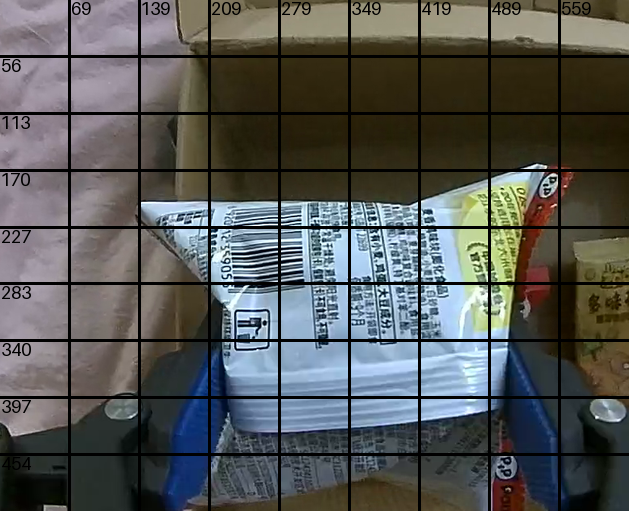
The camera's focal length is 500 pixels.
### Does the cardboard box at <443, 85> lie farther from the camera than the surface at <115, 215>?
no

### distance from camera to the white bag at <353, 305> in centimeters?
9.7 cm

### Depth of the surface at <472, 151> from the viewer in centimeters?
25.7 cm

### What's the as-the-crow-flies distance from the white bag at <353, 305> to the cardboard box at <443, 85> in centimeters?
13.1 cm

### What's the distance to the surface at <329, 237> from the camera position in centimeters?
10.3 cm

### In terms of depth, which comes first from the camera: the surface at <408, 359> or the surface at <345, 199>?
the surface at <408, 359>

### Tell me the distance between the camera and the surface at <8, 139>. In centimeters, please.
28.2 cm

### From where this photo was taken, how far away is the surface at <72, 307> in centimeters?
26.2 cm

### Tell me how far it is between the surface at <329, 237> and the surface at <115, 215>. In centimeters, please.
22.0 cm

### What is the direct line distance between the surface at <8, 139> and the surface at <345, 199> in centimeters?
22.6 cm

